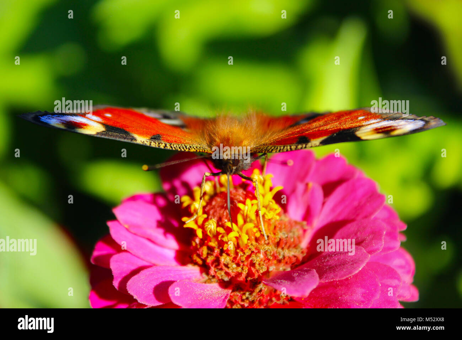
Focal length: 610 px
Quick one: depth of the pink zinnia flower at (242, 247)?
82 millimeters
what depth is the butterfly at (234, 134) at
82 millimeters
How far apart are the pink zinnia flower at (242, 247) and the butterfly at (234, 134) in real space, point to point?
15 millimeters
